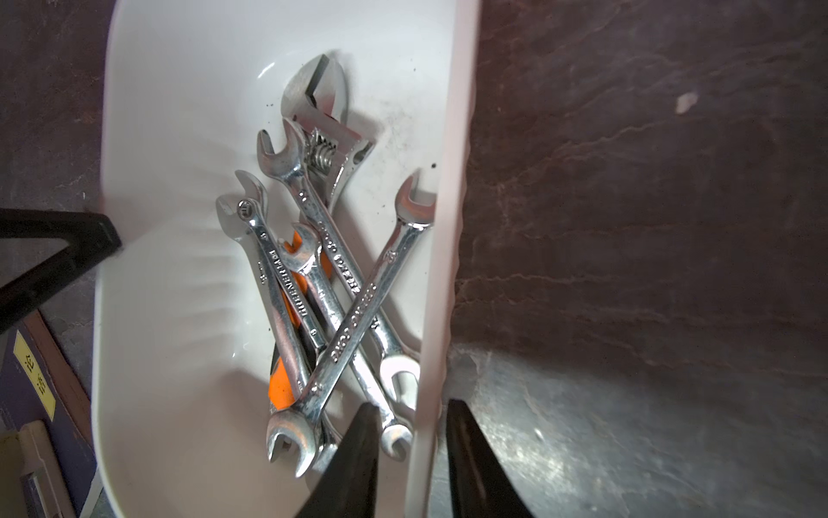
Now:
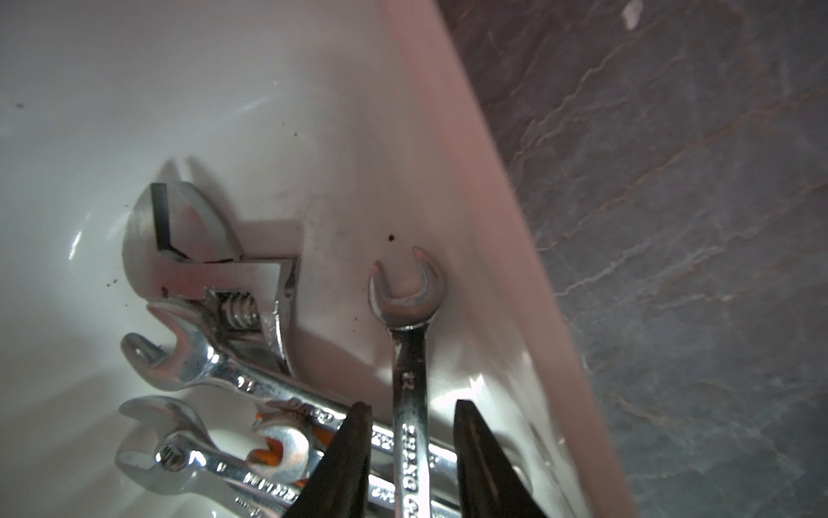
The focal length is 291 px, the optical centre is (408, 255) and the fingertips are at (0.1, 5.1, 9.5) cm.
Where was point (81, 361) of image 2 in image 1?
[230, 137]
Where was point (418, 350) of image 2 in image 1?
[407, 242]
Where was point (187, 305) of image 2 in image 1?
[301, 132]
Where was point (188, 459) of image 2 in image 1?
[251, 218]
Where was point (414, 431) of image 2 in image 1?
[376, 290]
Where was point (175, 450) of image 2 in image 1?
[250, 207]
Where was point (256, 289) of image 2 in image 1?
[340, 146]
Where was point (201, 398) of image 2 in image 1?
[274, 193]
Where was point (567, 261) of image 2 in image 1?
[540, 256]
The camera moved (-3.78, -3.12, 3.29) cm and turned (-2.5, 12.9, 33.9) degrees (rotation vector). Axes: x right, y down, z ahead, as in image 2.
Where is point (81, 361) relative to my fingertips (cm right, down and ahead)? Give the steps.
Match in image 1: (230, 137)
Lens distortion: small, but non-square pixels can throw off triangulation
Depth ≈ 11.1 cm
Right of the camera ≈ -12.5 cm
Down from the camera ≈ 3.8 cm
Offset = (right, down, depth) − fingertips = (-12.5, 3.8, 11.1) − (0.1, 5.1, 9.5) = (-12.6, -1.3, 1.6) cm
If I closed now, would that point be between the fingertips? no
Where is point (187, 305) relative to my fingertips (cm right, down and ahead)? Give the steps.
Match in image 1: (301, 132)
Lens distortion: small, but non-square pixels can throw off triangulation
Depth ≈ 10.2 cm
Right of the camera ≈ -7.8 cm
Down from the camera ≈ 1.6 cm
Offset = (right, down, depth) − fingertips = (-7.8, 1.6, 10.2) − (0.1, 5.1, 9.5) = (-7.9, -3.5, 0.7) cm
If I closed now, would that point be between the fingertips? no
